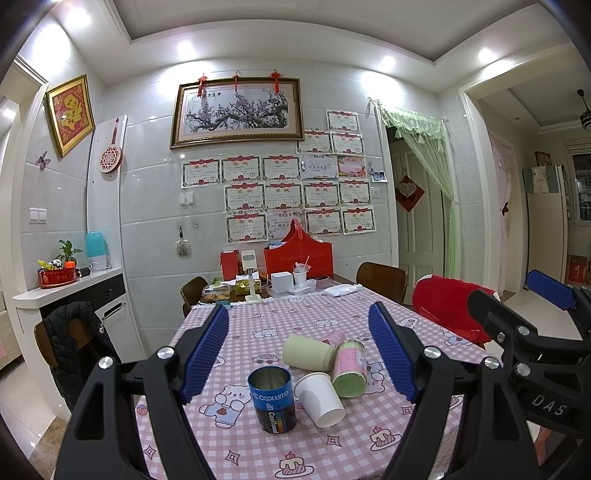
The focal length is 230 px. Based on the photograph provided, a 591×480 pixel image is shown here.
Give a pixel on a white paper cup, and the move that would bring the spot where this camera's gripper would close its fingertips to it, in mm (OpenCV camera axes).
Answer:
(321, 398), offset (39, 211, 181)

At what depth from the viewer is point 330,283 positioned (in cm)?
121.5

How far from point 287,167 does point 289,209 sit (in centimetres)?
30.4

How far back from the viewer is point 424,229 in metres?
2.272

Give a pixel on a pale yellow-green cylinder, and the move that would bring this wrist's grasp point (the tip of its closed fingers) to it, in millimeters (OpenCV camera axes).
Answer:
(308, 353), offset (25, 197, 330)

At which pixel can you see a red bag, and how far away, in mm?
[298,254], 1375 mm

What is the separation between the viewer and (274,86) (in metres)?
1.442

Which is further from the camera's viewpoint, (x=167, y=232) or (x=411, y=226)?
(x=411, y=226)

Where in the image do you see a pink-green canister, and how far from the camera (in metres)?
(349, 367), 0.376 metres

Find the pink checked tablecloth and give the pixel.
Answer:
(259, 451)

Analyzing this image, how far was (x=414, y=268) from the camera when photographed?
2.428m

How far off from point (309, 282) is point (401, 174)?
6.546 ft

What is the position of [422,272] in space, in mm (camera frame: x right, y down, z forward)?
(1445, 291, 2346)

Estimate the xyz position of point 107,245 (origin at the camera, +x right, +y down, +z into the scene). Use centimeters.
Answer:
(-138.8, -1.0, 124.2)

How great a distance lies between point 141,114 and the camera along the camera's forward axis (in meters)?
1.237

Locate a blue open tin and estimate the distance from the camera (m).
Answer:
(273, 398), 0.271 m

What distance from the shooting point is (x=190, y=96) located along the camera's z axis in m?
1.305

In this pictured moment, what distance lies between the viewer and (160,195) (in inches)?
53.12

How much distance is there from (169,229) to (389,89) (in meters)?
2.289

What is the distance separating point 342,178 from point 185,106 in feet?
4.337

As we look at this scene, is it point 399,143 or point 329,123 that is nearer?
point 329,123

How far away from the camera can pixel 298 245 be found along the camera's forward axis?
1370 mm

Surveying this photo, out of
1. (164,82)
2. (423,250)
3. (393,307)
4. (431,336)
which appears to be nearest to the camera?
(431,336)
